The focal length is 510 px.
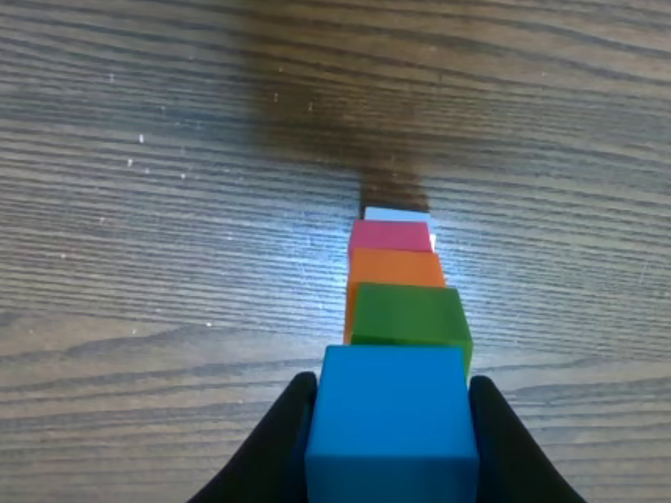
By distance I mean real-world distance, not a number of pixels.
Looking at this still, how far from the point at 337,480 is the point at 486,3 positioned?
16.4cm

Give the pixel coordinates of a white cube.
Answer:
(395, 213)

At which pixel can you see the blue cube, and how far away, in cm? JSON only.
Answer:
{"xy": [392, 436], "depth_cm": 7.6}

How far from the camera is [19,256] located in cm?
22.4

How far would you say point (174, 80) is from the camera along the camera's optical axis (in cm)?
19.4

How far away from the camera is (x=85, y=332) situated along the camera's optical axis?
0.235 metres

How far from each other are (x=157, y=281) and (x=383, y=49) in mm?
131

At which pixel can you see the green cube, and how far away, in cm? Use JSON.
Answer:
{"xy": [411, 318], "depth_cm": 11.6}

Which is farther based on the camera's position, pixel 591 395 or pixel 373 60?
pixel 591 395

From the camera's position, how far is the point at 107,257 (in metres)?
0.221

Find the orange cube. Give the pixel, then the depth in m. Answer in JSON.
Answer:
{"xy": [395, 267], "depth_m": 0.142}

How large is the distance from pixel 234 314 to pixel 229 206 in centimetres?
4.8

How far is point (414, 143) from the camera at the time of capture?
0.192m

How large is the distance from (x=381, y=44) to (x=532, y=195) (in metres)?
0.081

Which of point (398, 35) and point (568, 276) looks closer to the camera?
point (398, 35)

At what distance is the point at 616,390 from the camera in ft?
0.728

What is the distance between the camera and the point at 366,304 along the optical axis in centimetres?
12.2

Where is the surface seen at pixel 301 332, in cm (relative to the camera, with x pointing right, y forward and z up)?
(-1.4, 22.5, -3.5)

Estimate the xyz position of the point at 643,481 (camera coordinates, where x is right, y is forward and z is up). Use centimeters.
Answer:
(15.3, 23.8, -11.5)

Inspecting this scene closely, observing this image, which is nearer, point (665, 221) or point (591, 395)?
point (665, 221)

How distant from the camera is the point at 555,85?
7.07 inches
